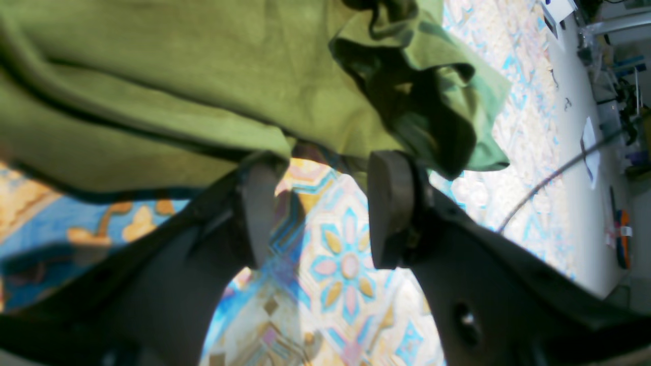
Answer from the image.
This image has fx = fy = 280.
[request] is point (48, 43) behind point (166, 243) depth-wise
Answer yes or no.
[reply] Yes.
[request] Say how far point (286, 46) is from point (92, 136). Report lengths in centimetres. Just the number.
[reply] 11.2
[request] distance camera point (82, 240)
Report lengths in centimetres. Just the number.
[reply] 11.2
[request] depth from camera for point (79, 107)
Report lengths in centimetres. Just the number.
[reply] 10.8
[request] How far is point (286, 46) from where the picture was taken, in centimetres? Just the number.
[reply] 16.9
